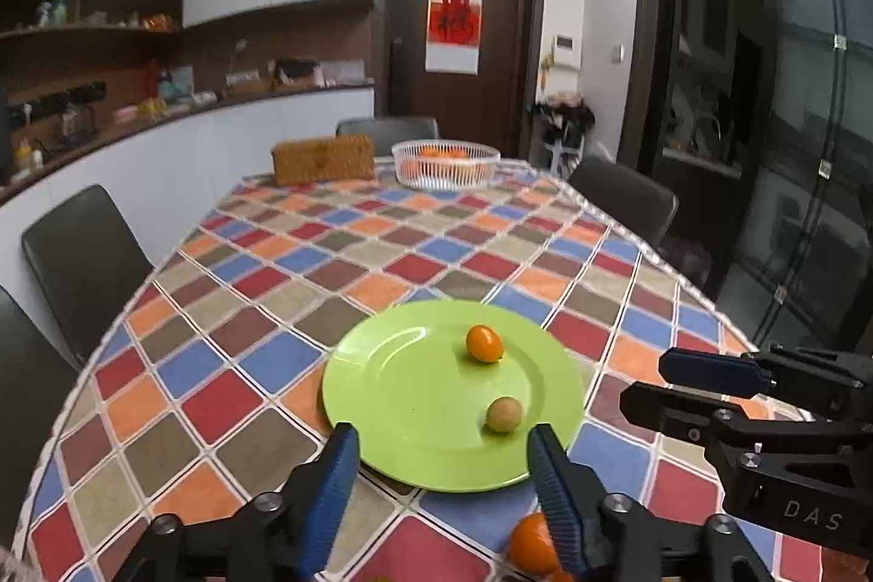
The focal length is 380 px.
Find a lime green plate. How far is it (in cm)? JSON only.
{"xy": [401, 377], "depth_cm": 32.7}
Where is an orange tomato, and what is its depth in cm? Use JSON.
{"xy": [530, 546], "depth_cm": 18.8}
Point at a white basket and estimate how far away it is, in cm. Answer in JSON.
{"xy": [432, 173], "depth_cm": 78.3}
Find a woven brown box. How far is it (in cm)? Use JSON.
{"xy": [330, 156], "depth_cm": 80.2}
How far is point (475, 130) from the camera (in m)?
2.169
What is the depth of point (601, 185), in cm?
77.6
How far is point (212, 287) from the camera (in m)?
0.445
